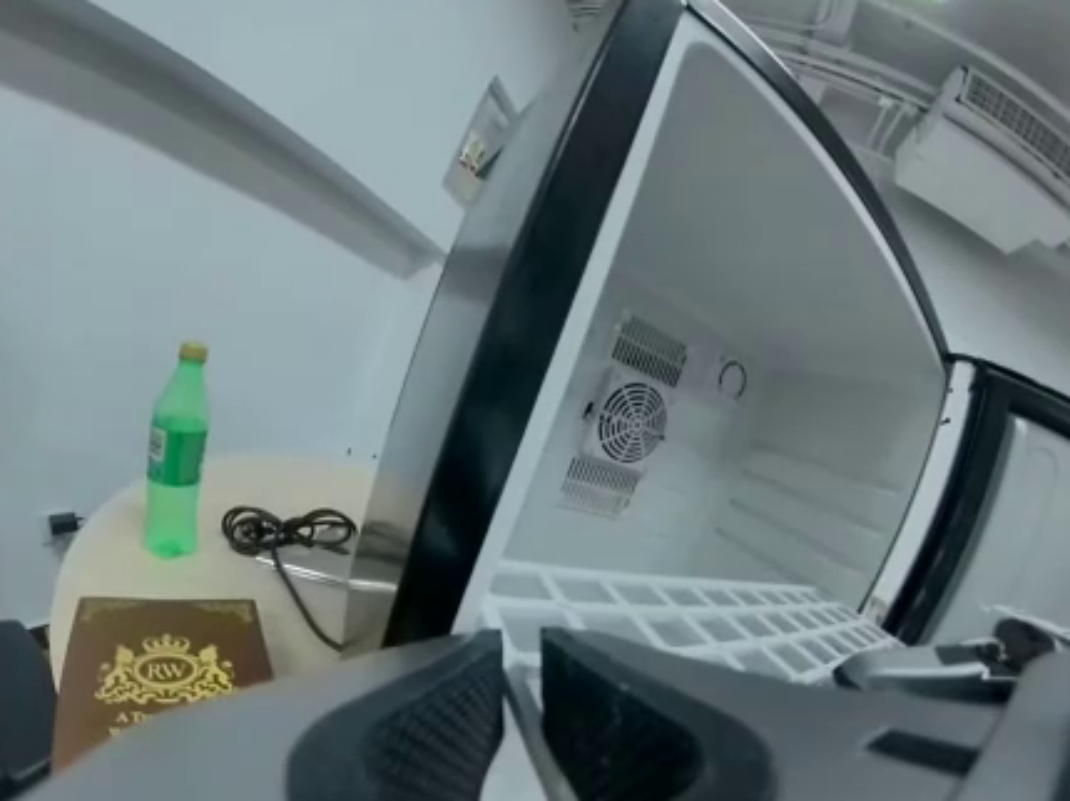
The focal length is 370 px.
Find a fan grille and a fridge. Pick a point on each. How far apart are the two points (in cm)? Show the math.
Fan grille: at (633, 419), depth ~ 36.7 cm
Fridge: at (688, 419), depth ~ 39.6 cm
Difference in the image plane ~ 7.2 cm
Depth difference = 39.6 - 36.7 = 2.9 cm
Straight-line distance = sqrt(difference in the image plane**2 + depth difference**2) = sqrt(7.2**2 + 2.9**2) = 7.8 cm
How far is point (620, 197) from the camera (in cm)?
9.9
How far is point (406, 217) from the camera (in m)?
1.165
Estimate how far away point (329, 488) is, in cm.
67.9
